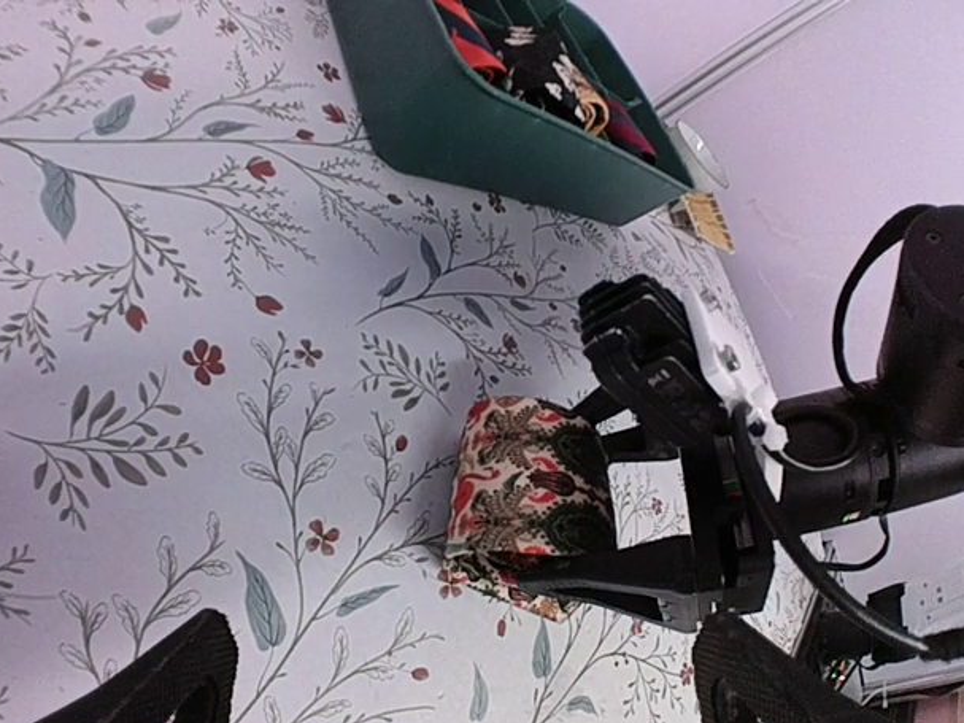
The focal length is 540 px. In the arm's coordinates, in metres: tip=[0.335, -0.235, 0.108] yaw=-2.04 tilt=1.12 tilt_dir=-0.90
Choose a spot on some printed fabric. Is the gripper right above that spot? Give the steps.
Printed fabric: at (534, 480)
Going straight down, the gripper lands at: (268, 638)
Gap right in the picture ~ 0.081 m
Gap up in the picture ~ 0.064 m
Picture right, in the arm's axes = (cos(yaw), sin(yaw)) = (cos(-2.04), sin(-2.04)) = (-0.452, -0.892)
Picture up, in the arm's axes = (-sin(yaw), cos(yaw)) = (0.892, -0.452)
Move = gap right * picture right + gap up * picture up = 0.081 * (-0.452, -0.892) + 0.064 * (0.892, -0.452) = (0.020, -0.101) m
Target = tip + move = (0.335, -0.235) + (0.020, -0.101) = (0.355, -0.336) m
Length of the move = sqrt(0.020**2 + (-0.101)**2) = 0.103 m
Lined up (within 0.02 m)? 0.103 >= 0.02, so no
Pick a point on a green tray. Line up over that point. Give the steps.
Green tray: at (442, 126)
Going straight down, the gripper lands at: (268, 638)
Gap right in the picture ~ 0.030 m
Gap up in the picture ~ 0.240 m
Picture right, in the arm's axes = (cos(yaw), sin(yaw)) = (cos(-2.04), sin(-2.04)) = (-0.452, -0.892)
Picture up, in the arm's axes = (-sin(yaw), cos(yaw)) = (0.892, -0.452)
Move = gap right * picture right + gap up * picture up = 0.030 * (-0.452, -0.892) + 0.240 * (0.892, -0.452) = (0.201, -0.135) m
Target = tip + move = (0.335, -0.235) + (0.201, -0.135) = (0.536, -0.370) m
Length of the move = sqrt(0.201**2 + (-0.135)**2) = 0.242 m
Lined up to begin with (within 0.02 m)? 0.242 >= 0.02, so no
